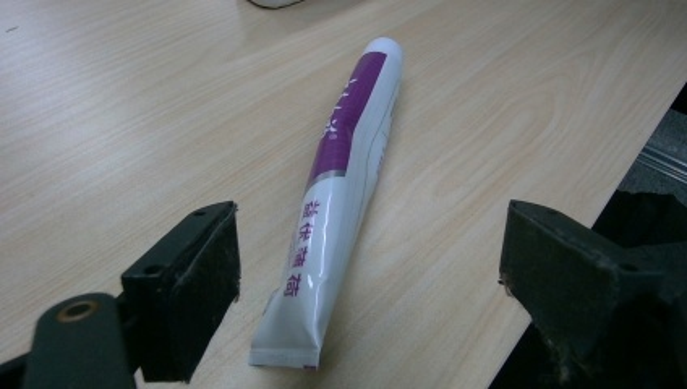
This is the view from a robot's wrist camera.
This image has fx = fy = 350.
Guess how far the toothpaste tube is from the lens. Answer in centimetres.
15 centimetres
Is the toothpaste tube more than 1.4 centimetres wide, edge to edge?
yep
